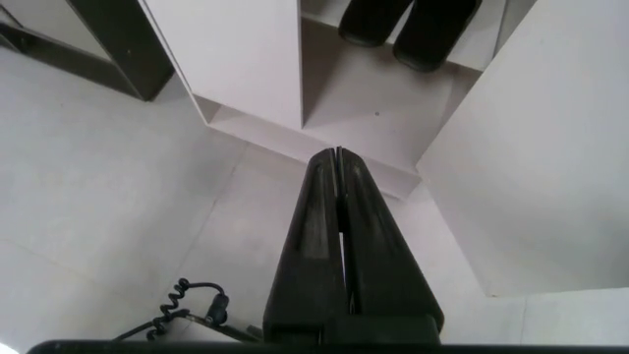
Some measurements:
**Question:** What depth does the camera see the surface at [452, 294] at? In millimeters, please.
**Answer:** Estimated at 680 millimeters.

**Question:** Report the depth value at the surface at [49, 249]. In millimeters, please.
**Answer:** Roughly 732 millimeters.

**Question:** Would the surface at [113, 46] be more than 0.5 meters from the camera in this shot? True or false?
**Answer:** true

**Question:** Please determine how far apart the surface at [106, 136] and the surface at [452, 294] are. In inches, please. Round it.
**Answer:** ~37 inches

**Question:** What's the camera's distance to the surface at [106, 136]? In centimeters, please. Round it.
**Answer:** Approximately 86 centimeters.

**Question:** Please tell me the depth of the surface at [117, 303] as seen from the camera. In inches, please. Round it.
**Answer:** Close to 27 inches.

